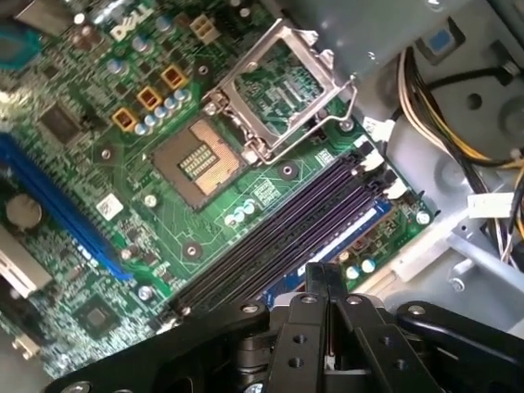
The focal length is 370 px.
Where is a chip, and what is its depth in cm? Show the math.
Pixel: (57, 119)
Endpoints: (47, 110), (75, 138)
Size in the image = √((75 − 47)² + (138 − 110)²) = 40 px
Actual size ≈ 2.2 cm
Depth = focal length × actual size ÷ size in the image = 370 × 2.2 ÷ 40 = 20.4 cm
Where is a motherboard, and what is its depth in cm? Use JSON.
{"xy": [186, 160], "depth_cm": 21.3}
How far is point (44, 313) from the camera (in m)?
0.221
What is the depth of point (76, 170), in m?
0.213
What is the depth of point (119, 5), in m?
0.204
